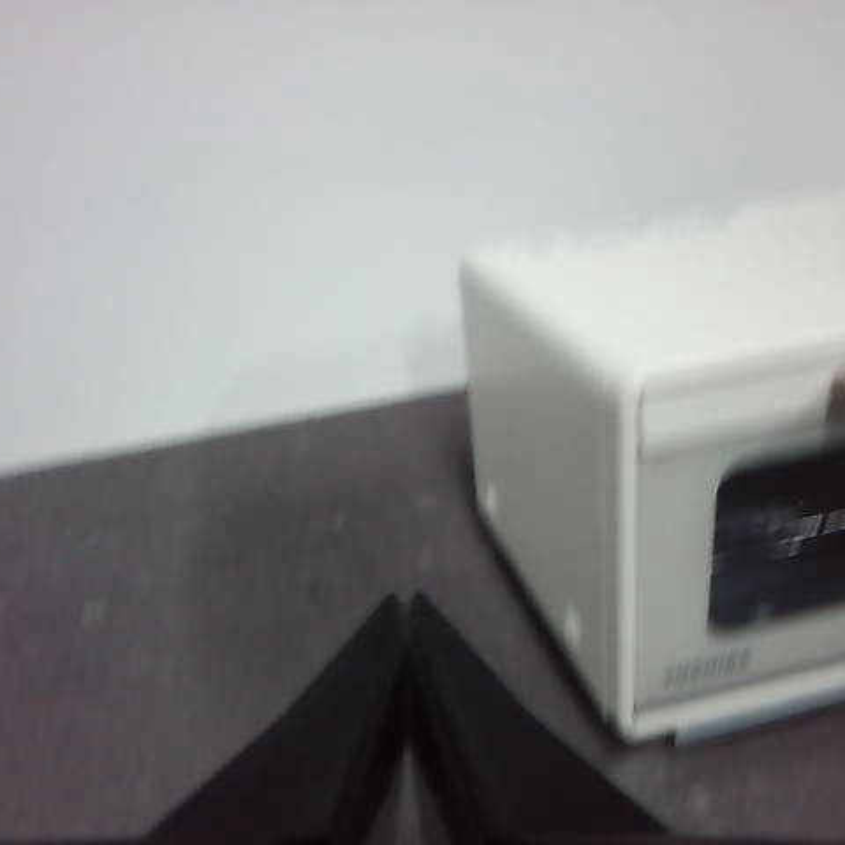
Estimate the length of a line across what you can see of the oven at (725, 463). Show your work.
Actual size ≈ 25.1 cm
Opposite edges: (707, 225), (746, 721)
Apparent size = √((746 − 707)² + (721 − 225)²) = 498 px
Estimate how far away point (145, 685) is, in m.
0.46
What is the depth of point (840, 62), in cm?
72.4
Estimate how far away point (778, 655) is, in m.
0.36
